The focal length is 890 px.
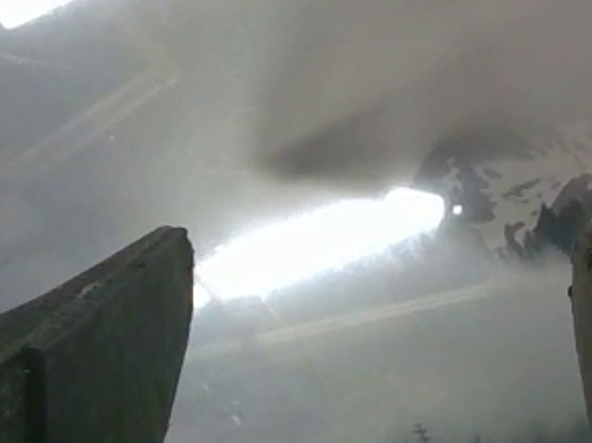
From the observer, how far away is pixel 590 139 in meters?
0.147

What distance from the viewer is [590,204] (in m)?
0.153

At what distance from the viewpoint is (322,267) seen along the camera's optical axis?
0.177 m

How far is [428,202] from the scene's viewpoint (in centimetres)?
16.3

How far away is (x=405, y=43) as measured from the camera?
151 mm

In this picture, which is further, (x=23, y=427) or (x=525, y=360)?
(x=525, y=360)

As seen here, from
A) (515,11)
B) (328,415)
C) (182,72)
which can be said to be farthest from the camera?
(328,415)

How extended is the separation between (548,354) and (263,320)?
0.058 meters

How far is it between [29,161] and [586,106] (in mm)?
112

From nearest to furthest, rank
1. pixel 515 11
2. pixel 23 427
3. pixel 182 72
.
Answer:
pixel 23 427 → pixel 515 11 → pixel 182 72

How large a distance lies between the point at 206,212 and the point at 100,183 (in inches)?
0.90

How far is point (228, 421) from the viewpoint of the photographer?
203 mm

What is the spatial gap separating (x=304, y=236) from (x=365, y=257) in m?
0.013

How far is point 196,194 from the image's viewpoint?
17.9 centimetres

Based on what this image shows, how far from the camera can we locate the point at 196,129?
17.2 cm

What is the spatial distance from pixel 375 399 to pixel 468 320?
0.029 meters

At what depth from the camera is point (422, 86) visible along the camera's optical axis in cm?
15.4

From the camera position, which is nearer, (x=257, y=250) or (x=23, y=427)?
(x=23, y=427)

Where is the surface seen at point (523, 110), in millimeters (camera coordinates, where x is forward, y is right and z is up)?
(149, 40, 19)

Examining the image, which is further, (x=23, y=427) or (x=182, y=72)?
(x=182, y=72)

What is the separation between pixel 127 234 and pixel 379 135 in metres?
0.060

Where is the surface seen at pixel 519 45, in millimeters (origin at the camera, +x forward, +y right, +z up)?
(145, 38, 30)

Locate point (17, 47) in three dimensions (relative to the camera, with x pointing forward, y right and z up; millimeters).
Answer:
(176, -53, 34)
